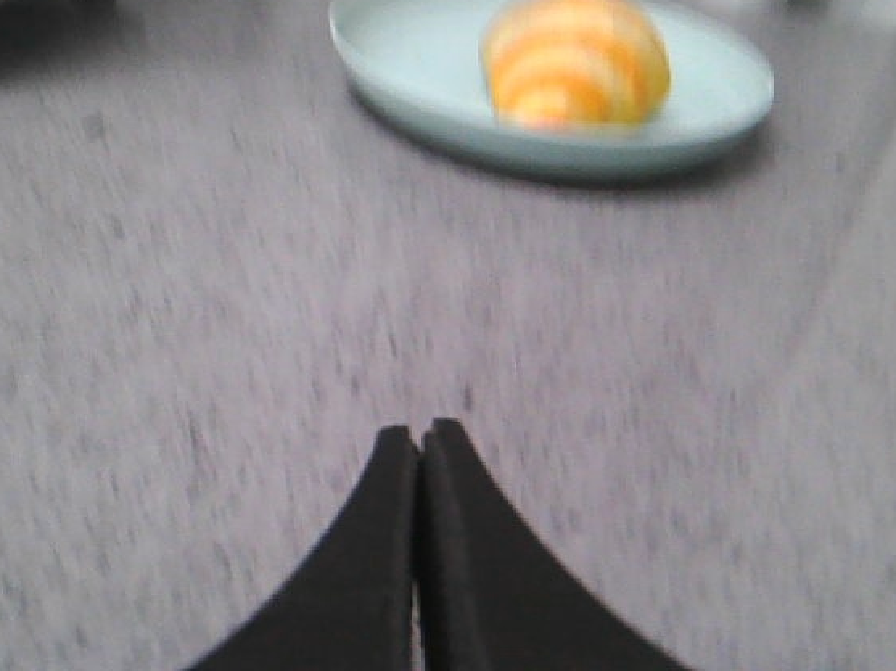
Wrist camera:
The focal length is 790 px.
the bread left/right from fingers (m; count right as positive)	+0.062
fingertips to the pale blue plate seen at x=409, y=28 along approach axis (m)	0.349
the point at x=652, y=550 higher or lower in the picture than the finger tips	lower
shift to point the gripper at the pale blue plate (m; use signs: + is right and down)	[-0.006, -0.042]
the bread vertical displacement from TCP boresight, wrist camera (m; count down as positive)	-0.039
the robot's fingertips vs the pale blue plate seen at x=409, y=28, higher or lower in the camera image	lower
